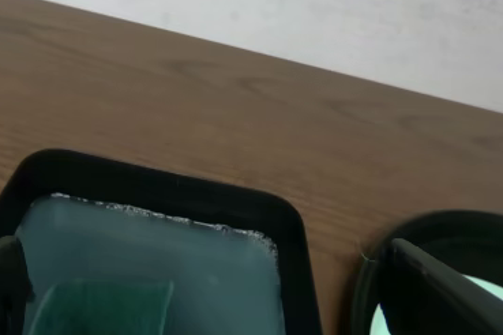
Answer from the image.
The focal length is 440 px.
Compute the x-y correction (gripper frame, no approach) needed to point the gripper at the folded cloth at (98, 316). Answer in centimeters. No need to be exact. Left by 5 cm, down by 12 cm.
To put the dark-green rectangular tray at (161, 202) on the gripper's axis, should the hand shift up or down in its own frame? Down.
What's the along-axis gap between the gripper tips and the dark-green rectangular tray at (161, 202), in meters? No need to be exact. 0.18 m.
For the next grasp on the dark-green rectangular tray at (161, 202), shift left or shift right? Left.
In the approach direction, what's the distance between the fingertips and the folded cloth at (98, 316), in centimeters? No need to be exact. 8 cm.
